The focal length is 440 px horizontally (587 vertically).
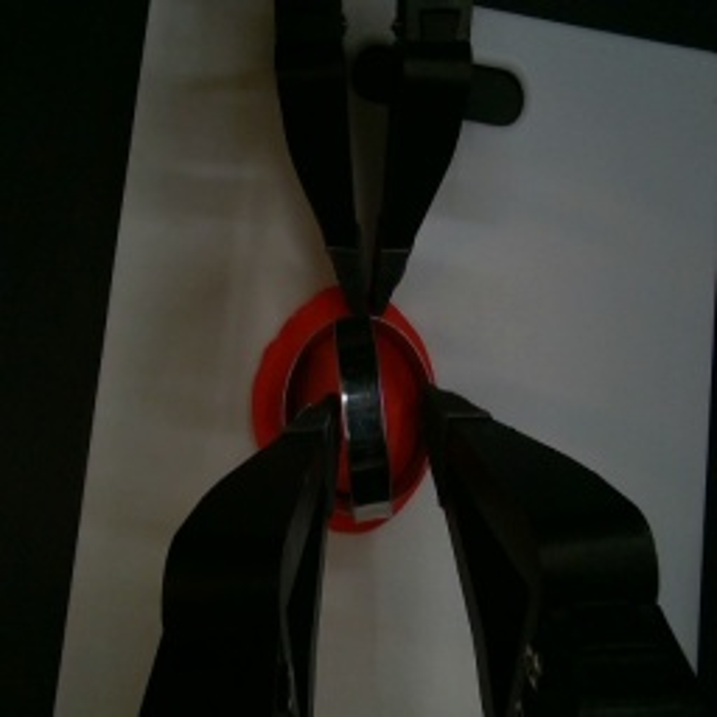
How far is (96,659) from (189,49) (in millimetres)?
205

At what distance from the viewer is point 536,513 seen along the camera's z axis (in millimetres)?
75

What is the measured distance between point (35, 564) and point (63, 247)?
103mm

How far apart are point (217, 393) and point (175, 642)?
0.13 meters

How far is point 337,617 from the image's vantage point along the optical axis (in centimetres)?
18.9

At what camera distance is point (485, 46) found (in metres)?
0.20

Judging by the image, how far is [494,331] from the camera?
198 mm

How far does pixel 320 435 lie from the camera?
0.365 ft

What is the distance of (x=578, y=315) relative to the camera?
0.20 metres

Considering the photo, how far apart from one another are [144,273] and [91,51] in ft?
0.27

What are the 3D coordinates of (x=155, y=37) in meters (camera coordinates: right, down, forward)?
(-0.092, -0.111, 0.200)

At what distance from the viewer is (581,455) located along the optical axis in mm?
199

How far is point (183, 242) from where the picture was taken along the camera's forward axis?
19.5cm

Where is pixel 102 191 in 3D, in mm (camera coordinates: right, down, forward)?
(-114, -56, 195)

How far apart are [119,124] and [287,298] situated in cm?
9.7

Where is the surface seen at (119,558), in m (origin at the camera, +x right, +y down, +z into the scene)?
(-0.101, 0.064, 0.186)

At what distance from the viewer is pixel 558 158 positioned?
20.3 centimetres

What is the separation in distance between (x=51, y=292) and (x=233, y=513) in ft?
0.54
